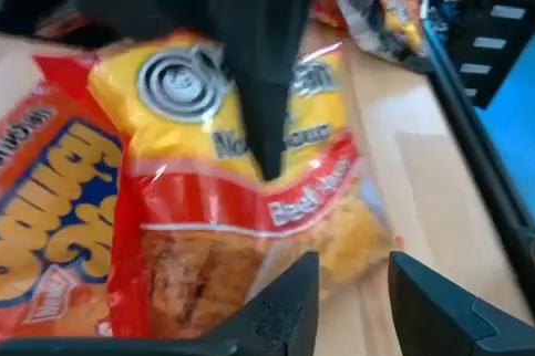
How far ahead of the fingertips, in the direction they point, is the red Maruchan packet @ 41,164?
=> Estimated 0.030 meters.
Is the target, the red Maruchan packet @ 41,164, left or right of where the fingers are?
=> From what I can see, left.
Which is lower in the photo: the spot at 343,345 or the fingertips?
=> In the photo, the spot at 343,345 appears lower than the fingertips.
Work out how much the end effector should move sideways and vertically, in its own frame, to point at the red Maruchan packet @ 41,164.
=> Go 0.112 meters left and 0.024 meters up.
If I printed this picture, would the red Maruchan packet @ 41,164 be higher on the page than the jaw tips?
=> Yes.
